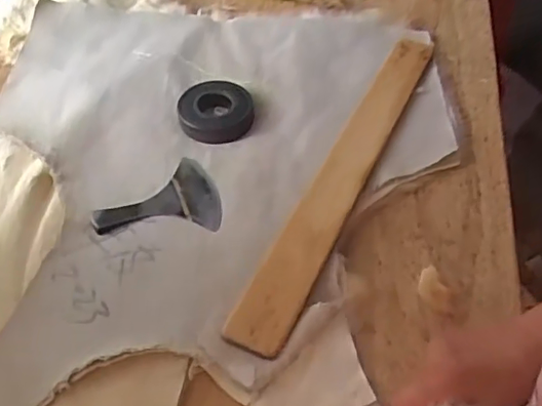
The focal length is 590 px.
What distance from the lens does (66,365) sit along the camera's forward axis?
0.476m

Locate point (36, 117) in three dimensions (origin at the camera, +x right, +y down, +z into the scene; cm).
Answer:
(-26.7, -9.8, 66.7)

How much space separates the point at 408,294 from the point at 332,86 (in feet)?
0.988

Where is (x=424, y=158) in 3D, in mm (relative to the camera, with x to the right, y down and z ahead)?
(170, -50, 649)

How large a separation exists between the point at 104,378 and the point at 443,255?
33.9 centimetres

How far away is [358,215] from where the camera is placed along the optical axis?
608 mm

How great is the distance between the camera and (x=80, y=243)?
57.3 cm

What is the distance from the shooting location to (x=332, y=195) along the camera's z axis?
2.007ft

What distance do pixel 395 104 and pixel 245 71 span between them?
19.0 cm

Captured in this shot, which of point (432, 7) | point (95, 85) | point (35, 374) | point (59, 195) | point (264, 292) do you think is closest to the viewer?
point (35, 374)

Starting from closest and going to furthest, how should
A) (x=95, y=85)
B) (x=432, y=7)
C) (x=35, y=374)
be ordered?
(x=35, y=374) → (x=95, y=85) → (x=432, y=7)

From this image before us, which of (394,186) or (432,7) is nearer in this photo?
(394,186)

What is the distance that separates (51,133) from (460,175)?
0.454m

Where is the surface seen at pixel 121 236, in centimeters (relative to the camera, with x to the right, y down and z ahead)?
(-14.7, 3.3, 57.8)

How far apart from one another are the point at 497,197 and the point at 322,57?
29.4 centimetres

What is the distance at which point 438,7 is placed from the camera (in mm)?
872

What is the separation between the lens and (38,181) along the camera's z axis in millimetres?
613

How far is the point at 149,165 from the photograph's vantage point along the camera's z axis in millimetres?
645

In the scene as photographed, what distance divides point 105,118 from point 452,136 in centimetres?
40.3

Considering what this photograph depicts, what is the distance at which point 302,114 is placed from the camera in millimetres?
706

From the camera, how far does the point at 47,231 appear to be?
0.577 m

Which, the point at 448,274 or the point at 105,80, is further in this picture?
the point at 105,80

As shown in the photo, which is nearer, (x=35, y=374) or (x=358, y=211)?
(x=35, y=374)
